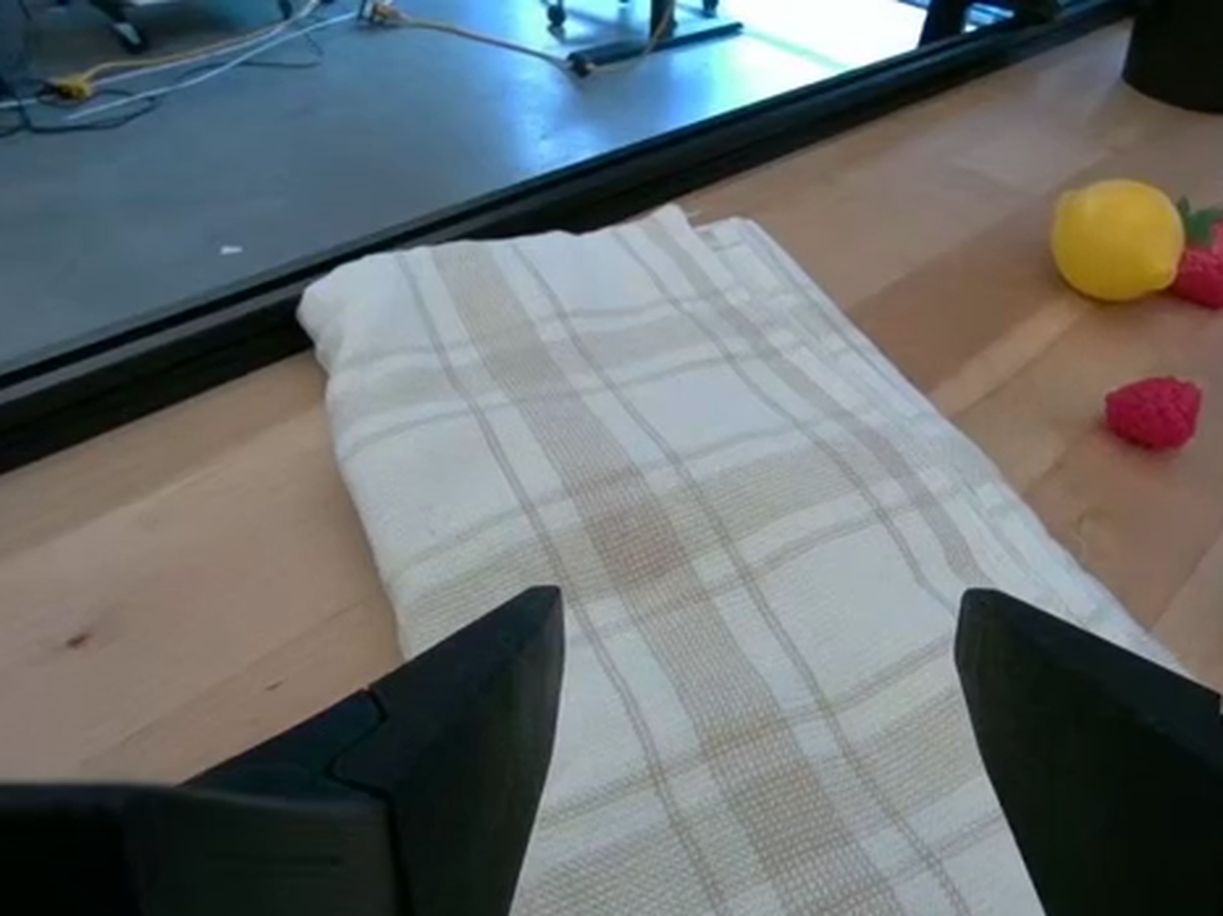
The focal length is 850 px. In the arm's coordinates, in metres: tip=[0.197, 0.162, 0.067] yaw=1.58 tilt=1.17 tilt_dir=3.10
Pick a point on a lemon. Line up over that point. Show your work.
Lemon: pixel (1119, 234)
Spot straight below the gripper: (688, 869)
Error right in the picture ≈ 0.166 m
Error up in the picture ≈ 0.230 m
Picture right, in the arm's axes = (cos(yaw), sin(yaw)) = (cos(1.58), sin(1.58)) = (-0.009, 1.000)
Picture up, in the arm's axes = (-sin(yaw), cos(yaw)) = (-1.000, -0.009)
Move = error right · picture right + error up · picture up = 0.166 · (-0.009, 1.000) + 0.230 · (-1.000, -0.009) = (-0.231, 0.164) m
Goal = tip + move = (0.197, 0.162) + (-0.231, 0.164) = (-0.034, 0.326) m
Distance to move = √((-0.231)² + 0.164²) = 0.283 m
Lined up before moving (within 0.02 m)? 0.283 ≥ 0.02, so no
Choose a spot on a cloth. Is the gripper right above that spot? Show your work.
Cloth: pixel (633, 434)
Spot straight below the gripper: (688, 869)
Error right in the picture ≈ -0.014 m
Error up in the picture ≈ 0.117 m
Picture right, in the arm's axes = (cos(yaw), sin(yaw)) = (cos(1.58), sin(1.58)) = (-0.009, 1.000)
Picture up, in the arm's axes = (-sin(yaw), cos(yaw)) = (-1.000, -0.009)
Move = error right · picture right + error up · picture up = -0.014 · (-0.009, 1.000) + 0.117 · (-1.000, -0.009) = (-0.117, -0.015) m
Goal = tip + move = (0.197, 0.162) + (-0.117, -0.015) = (0.080, 0.147) m
Distance to move = √((-0.117)² + (-0.015)²) = 0.118 m
Lined up (within 0.02 m)? 0.118 ≥ 0.02, so no
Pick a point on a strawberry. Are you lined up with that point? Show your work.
Strawberry: pixel (1205, 284)
Spot straight below the gripper: (688, 869)
Error right in the picture ≈ 0.209 m
Error up in the picture ≈ 0.230 m
Picture right, in the arm's axes = (cos(yaw), sin(yaw)) = (cos(1.58), sin(1.58)) = (-0.009, 1.000)
Picture up, in the arm's axes = (-sin(yaw), cos(yaw)) = (-1.000, -0.009)
Move = error right · picture right + error up · picture up = 0.209 · (-0.009, 1.000) + 0.230 · (-1.000, -0.009) = (-0.232, 0.207) m
Goal = tip + move = (0.197, 0.162) + (-0.232, 0.207) = (-0.035, 0.369) m
Distance to move = √((-0.232)² + 0.207²) = 0.311 m
Lined up (within 0.02 m)? 0.311 ≥ 0.02, so no
